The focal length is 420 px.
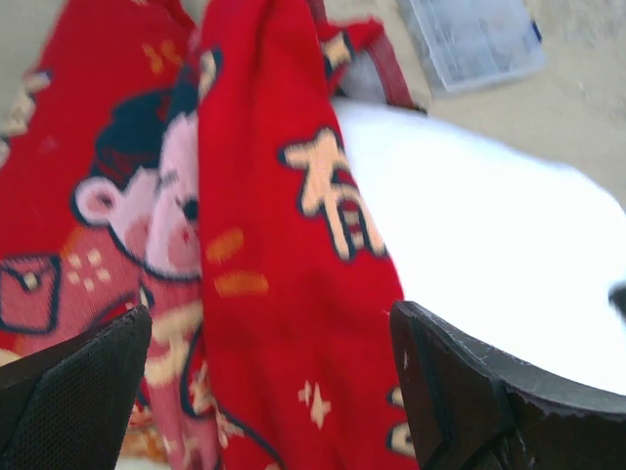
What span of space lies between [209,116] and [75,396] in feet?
0.521

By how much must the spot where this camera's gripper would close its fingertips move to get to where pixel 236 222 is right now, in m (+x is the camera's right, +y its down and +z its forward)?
(-0.026, -0.032, 0.065)

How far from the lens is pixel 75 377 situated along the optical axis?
0.287 ft

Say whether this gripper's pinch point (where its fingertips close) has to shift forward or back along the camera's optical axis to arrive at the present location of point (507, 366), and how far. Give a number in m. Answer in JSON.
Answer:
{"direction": "back", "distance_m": 0.059}

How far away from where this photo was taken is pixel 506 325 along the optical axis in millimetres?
265

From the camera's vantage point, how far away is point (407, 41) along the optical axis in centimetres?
51.7

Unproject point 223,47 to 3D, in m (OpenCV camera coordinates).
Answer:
(-0.048, -0.099, 0.221)

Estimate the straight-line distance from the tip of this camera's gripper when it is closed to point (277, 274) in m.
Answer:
0.068

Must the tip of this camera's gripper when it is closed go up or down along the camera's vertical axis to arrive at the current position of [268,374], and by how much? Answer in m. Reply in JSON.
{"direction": "down", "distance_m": 0.048}

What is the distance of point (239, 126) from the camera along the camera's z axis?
0.719 feet

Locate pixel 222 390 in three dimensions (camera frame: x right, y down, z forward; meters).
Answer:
(-0.048, 0.082, 0.219)

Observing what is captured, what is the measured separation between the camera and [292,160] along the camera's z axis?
0.739 ft

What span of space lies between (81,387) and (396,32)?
533 millimetres

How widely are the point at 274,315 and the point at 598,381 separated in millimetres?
212

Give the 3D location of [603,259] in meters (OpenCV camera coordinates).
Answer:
(0.195, 0.017, 0.285)

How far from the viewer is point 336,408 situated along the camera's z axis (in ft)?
0.754

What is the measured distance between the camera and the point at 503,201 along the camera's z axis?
0.285 metres

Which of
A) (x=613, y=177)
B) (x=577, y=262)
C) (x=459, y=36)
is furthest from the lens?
(x=613, y=177)

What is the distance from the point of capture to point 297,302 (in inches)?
8.62

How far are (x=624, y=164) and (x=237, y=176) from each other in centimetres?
56.4

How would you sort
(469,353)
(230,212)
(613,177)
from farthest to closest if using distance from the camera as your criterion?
1. (613,177)
2. (230,212)
3. (469,353)

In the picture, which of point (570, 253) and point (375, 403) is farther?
point (570, 253)

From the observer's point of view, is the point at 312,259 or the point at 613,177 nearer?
the point at 312,259

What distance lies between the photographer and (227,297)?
0.212 meters

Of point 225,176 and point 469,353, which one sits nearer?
point 469,353

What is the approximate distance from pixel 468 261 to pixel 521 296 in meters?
0.042

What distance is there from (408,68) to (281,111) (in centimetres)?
33.8
